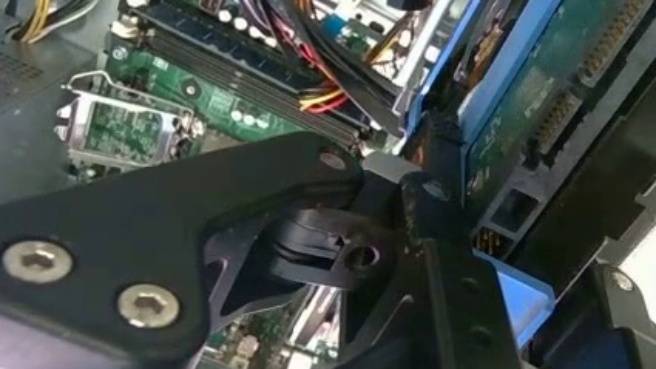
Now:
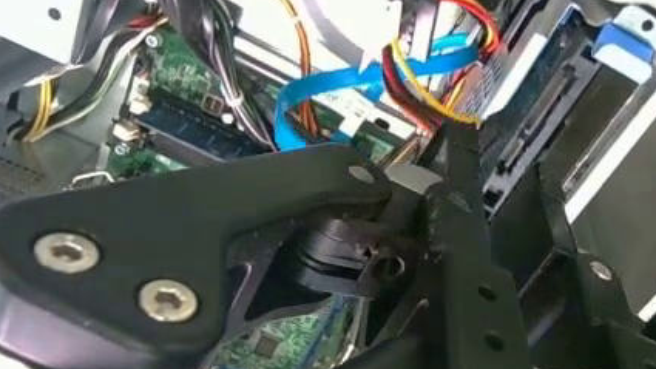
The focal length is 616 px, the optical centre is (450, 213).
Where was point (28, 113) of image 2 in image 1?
[26, 14]
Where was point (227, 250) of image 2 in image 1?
on the gripper
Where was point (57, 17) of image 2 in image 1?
out of view
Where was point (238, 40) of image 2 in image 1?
out of view
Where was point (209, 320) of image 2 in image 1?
on the gripper
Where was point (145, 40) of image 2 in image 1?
out of view
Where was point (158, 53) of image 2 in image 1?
out of view
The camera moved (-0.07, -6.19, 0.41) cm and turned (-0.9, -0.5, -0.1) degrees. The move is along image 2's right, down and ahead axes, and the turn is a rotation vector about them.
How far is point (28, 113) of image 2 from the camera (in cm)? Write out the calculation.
Same point in image 1: (26, 14)
Lens distortion: too large to triangulate
Depth ≈ 34.9 cm
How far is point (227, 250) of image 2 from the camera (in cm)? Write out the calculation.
Same point in image 1: it moves with the camera, so can't triangulate
Depth ≈ 8.1 cm
